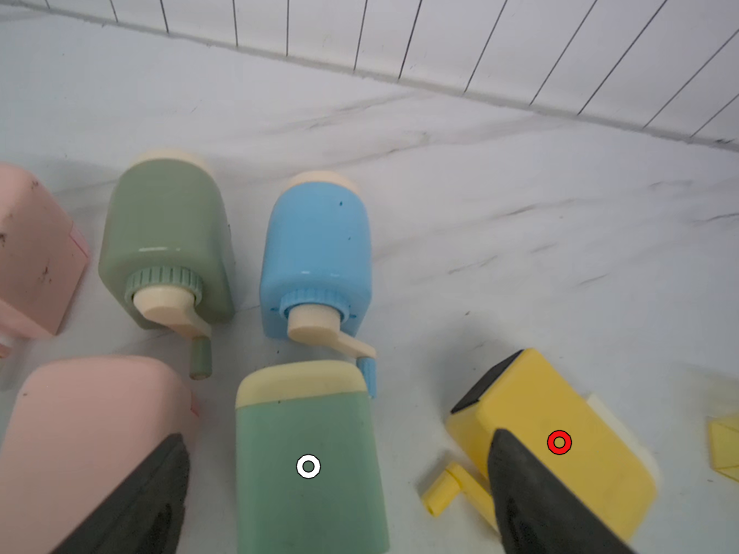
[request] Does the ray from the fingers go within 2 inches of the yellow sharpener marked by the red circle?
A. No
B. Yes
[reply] A. No
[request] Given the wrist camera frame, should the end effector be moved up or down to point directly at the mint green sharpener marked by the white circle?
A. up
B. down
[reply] B. down
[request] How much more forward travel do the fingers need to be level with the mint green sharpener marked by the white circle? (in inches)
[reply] 0.7 inches
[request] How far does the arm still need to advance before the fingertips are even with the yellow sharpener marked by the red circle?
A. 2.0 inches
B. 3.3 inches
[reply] A. 2.0 inches
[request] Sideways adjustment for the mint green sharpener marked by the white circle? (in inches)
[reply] 0.2 inches to the left
